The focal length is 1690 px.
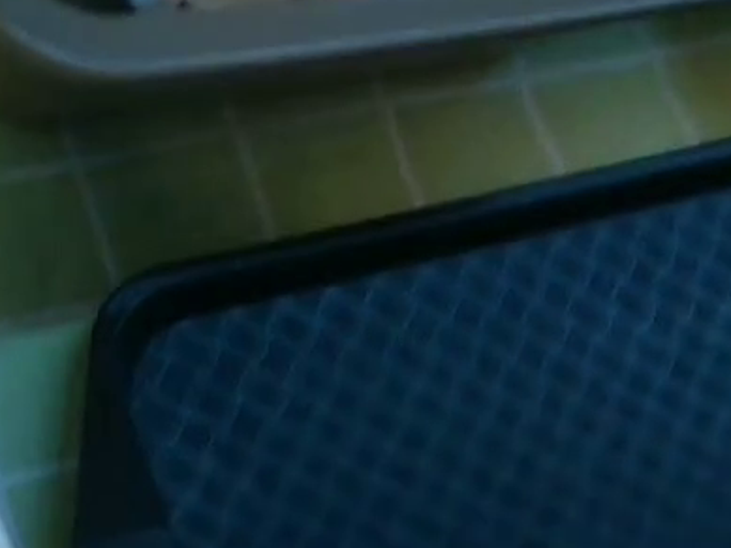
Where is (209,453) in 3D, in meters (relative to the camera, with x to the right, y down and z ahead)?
(-0.040, 0.047, 0.439)

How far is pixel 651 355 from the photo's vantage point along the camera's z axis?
510 millimetres

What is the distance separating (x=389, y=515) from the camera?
45.3cm

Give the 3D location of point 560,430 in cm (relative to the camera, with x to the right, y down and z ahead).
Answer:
(5.5, 4.5, 48.6)

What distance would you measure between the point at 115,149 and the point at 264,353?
7.2 centimetres

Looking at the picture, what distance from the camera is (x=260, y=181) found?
488 millimetres

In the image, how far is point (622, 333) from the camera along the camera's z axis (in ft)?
1.67

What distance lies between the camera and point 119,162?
47.2cm

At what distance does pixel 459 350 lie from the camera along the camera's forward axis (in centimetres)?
48.4

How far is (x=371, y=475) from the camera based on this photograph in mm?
456

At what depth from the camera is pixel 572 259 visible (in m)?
0.51

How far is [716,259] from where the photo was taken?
535 millimetres

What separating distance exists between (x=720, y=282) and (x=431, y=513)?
0.13m

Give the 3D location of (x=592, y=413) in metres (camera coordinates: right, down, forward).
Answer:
(0.064, 0.040, 0.492)

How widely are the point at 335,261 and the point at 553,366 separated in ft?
0.23
